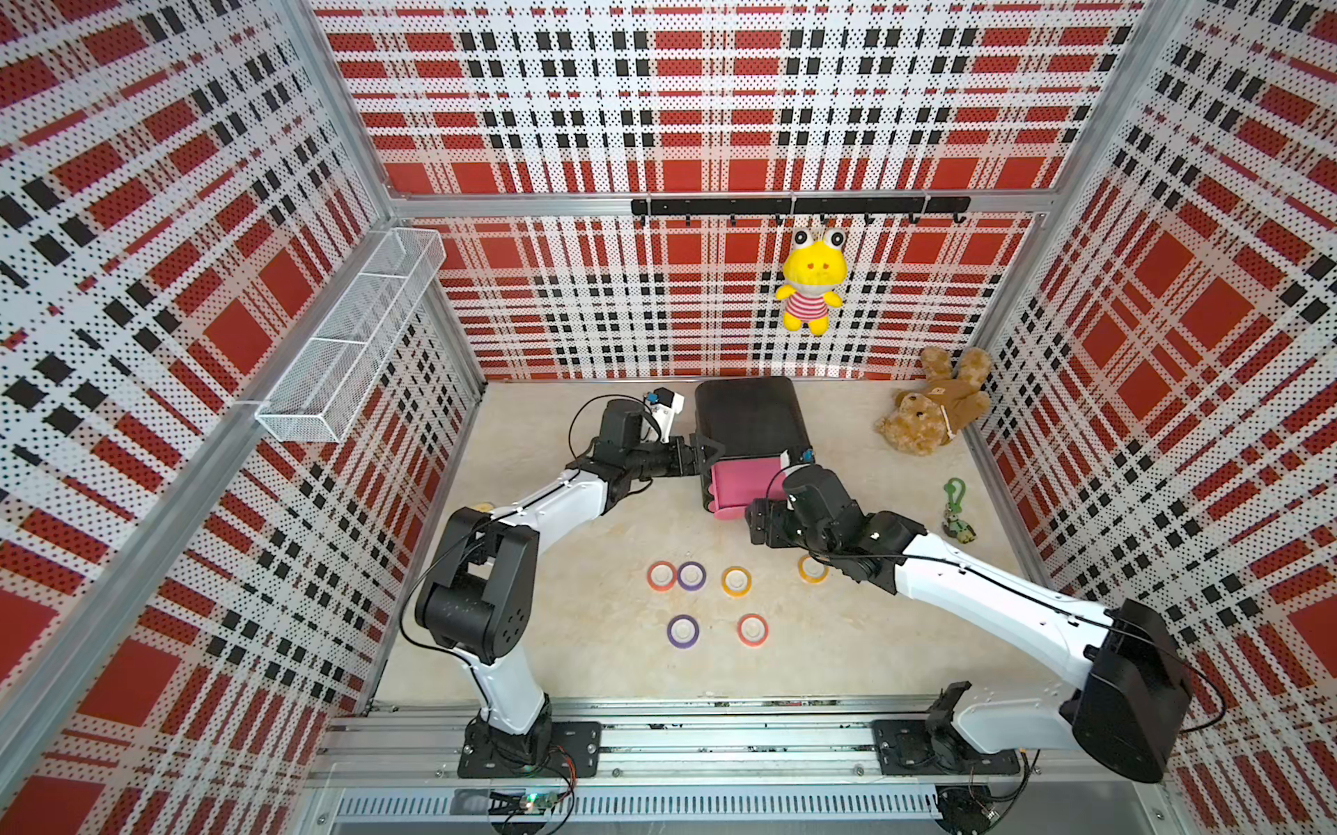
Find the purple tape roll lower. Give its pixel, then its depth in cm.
(683, 630), 86.6 cm
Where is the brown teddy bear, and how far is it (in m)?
(918, 422), 1.042 m
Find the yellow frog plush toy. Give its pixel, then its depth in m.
(814, 272), 0.937 m
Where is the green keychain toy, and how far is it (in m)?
(956, 486), 1.047 m
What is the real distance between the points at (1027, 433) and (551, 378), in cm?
108.4
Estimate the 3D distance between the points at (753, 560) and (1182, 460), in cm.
65.1
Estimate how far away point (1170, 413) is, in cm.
72.3
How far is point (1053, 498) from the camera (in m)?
0.966
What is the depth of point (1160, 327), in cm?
73.8
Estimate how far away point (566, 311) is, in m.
1.135
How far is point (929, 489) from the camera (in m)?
1.046
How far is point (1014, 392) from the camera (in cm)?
108.0
